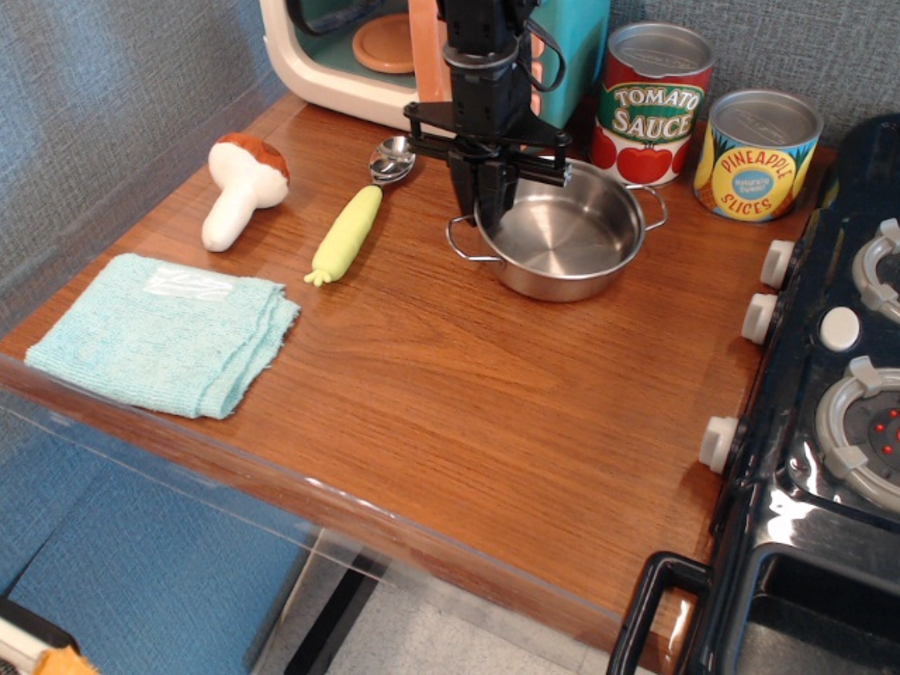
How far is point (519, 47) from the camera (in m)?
0.45
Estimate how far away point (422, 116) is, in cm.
48.7
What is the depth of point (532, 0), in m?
0.44
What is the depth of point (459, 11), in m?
0.42
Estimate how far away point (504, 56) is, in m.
0.44
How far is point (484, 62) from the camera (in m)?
0.43
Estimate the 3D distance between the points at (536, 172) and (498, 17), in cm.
9.1
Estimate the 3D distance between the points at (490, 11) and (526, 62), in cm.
5.8
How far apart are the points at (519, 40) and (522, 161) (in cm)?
6.5
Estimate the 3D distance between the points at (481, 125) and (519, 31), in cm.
5.5
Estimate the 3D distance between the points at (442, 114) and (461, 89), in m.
0.03
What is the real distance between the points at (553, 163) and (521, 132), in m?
0.03
